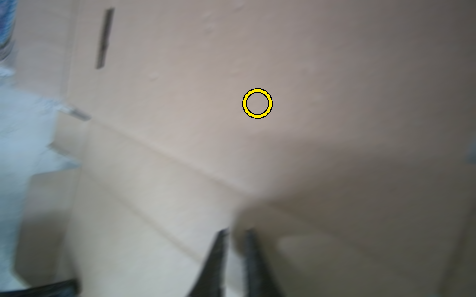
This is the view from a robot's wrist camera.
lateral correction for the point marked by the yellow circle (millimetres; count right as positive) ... 14
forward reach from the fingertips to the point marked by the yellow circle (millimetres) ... 35
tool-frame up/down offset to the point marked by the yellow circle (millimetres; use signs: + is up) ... 65
